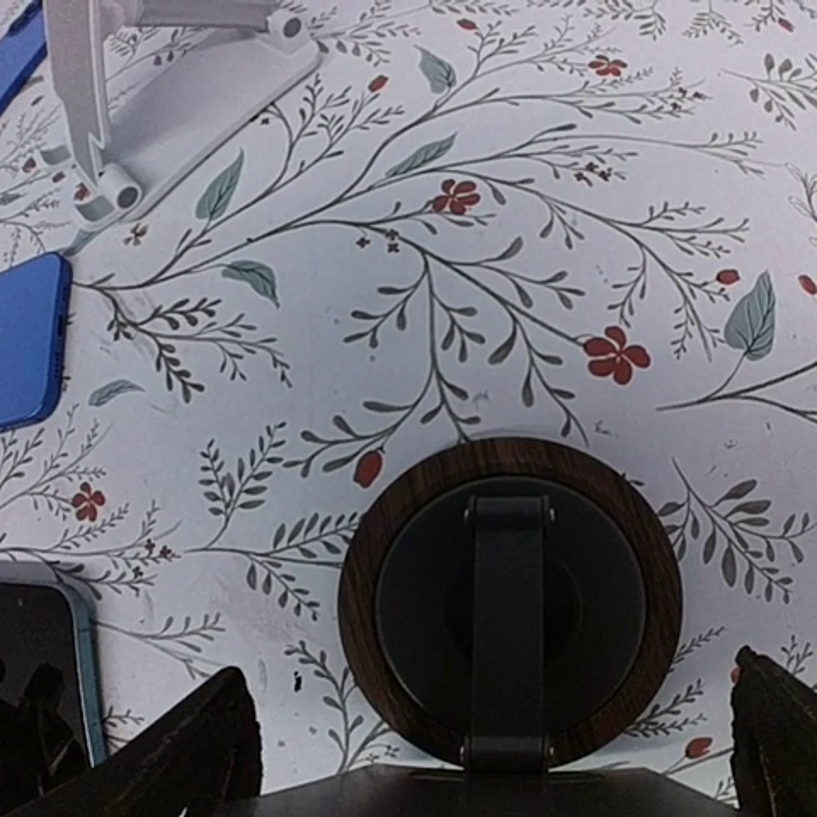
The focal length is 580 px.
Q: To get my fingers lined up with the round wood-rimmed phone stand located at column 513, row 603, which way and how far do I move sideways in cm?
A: 0.5 cm right
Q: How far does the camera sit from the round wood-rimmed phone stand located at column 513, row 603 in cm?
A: Around 12.5 cm
